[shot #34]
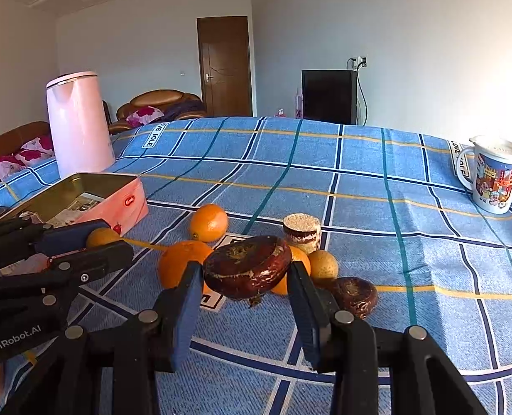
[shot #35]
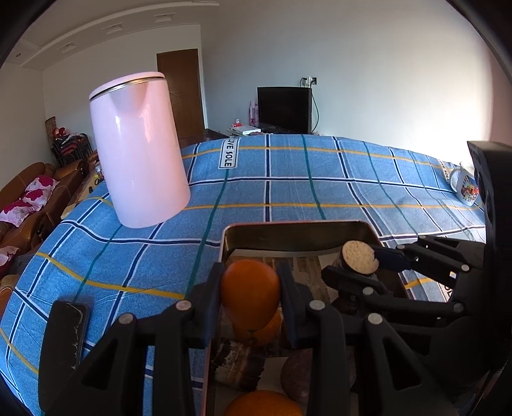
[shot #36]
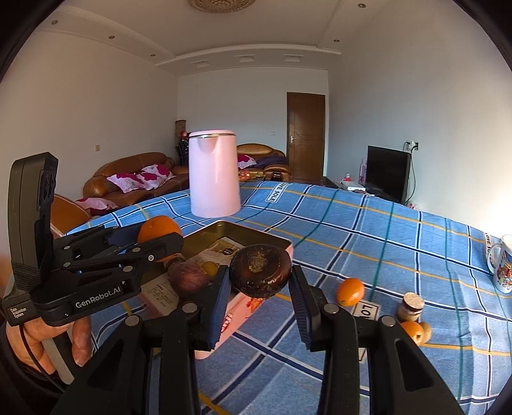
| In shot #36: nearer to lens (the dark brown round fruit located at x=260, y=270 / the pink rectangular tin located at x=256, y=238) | the dark brown round fruit |
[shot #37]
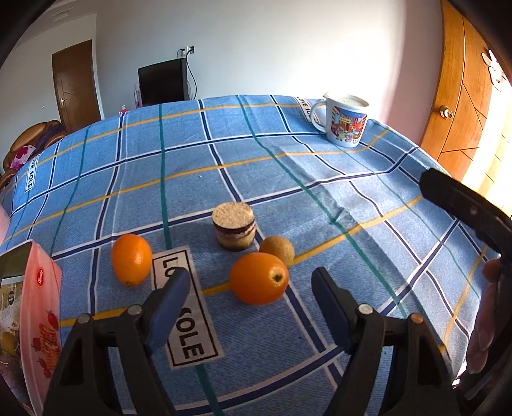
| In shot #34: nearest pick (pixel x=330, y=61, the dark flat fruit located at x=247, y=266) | the dark flat fruit located at x=247, y=266 |
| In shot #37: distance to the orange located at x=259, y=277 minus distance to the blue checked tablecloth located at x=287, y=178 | -4.9 inches |
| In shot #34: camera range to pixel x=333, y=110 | 65.2 inches |
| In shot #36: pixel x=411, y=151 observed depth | 47.4 inches |
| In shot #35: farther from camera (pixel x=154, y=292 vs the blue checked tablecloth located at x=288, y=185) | the blue checked tablecloth located at x=288, y=185 |
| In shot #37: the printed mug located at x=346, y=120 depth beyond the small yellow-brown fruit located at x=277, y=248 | 6.2 inches |
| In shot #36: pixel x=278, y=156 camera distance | 144.4 inches |
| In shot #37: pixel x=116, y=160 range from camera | 9.7 inches |
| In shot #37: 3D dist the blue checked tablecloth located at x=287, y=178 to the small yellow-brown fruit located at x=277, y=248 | 4.8 inches |
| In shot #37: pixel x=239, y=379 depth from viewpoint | 3.5 inches |
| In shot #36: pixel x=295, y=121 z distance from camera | 154.5 inches |
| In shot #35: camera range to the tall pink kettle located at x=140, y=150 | 8.3 inches |
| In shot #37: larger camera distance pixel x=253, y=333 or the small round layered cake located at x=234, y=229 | the small round layered cake located at x=234, y=229 |
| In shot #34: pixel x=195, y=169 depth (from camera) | 16.3 inches |
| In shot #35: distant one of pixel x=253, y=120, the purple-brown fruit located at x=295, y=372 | pixel x=253, y=120 |
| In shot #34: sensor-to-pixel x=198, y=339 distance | 5.7 inches |
